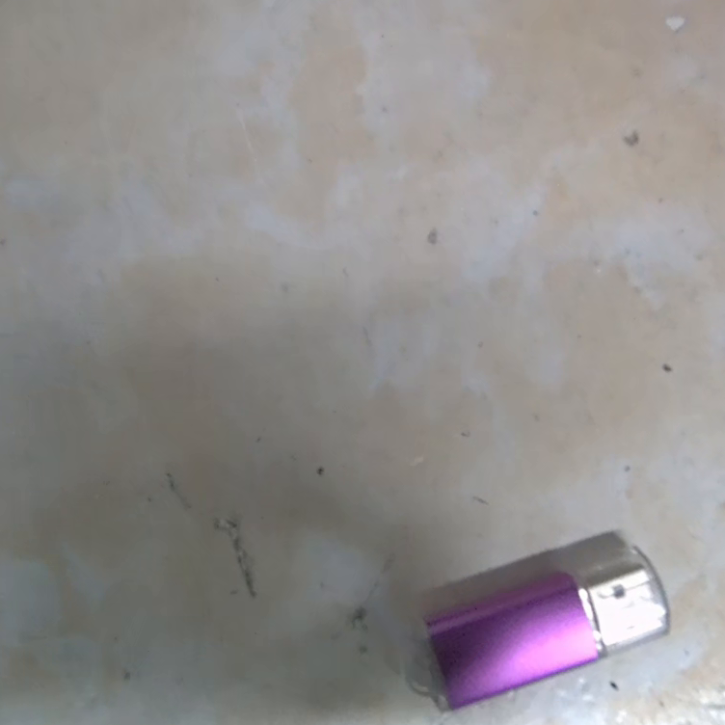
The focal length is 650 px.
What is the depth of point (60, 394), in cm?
13.3
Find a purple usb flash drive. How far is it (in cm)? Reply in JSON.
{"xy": [583, 609], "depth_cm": 12.7}
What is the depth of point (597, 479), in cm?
13.4
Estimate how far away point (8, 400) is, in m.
0.133
